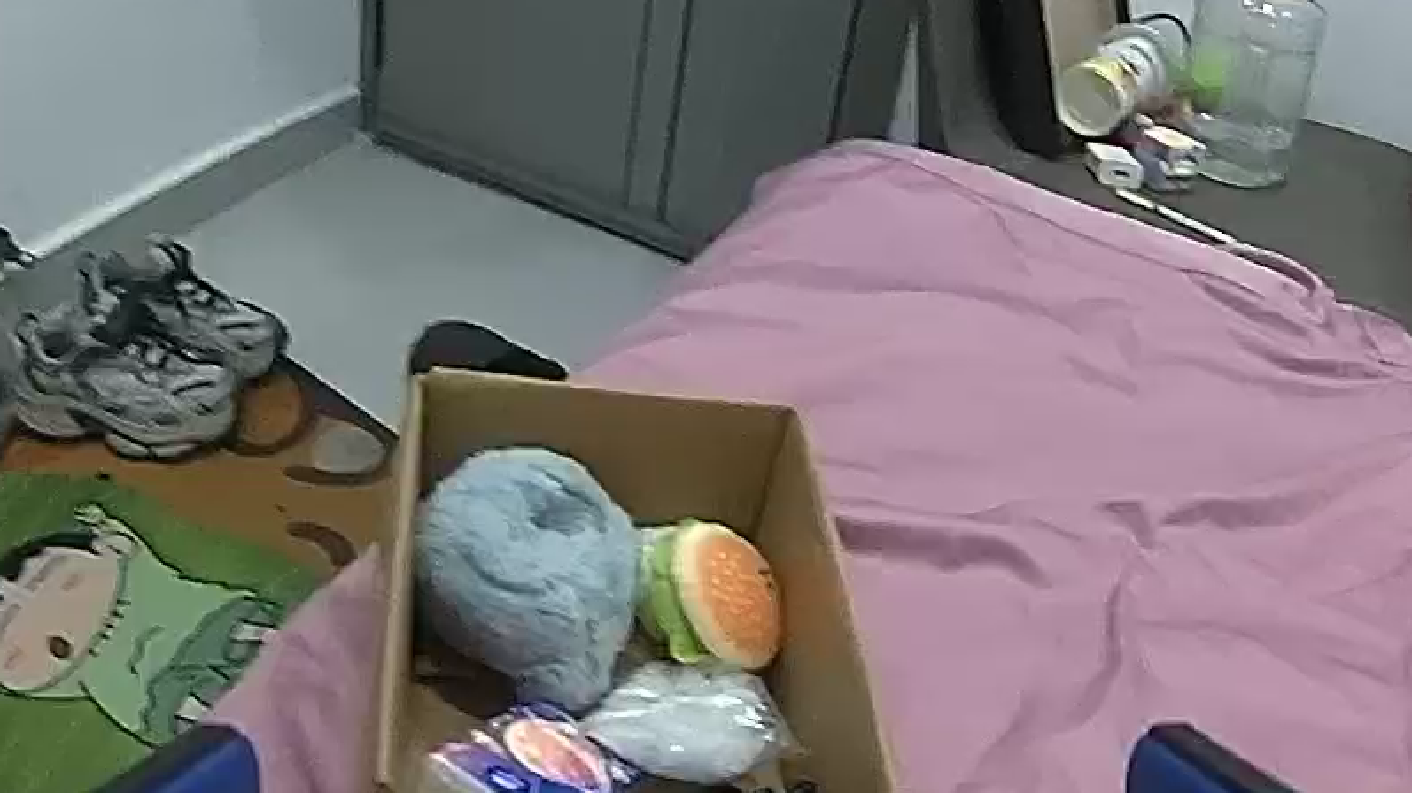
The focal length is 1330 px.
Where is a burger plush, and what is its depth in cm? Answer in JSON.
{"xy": [714, 599], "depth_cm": 49.6}
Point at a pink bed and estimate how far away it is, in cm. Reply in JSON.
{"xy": [1246, 519], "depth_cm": 65.0}
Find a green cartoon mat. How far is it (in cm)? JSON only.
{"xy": [41, 643], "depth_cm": 106.6}
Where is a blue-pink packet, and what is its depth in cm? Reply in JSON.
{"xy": [528, 762], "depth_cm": 43.8}
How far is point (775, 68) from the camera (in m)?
1.561
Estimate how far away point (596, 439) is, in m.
0.534
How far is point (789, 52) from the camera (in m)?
1.544
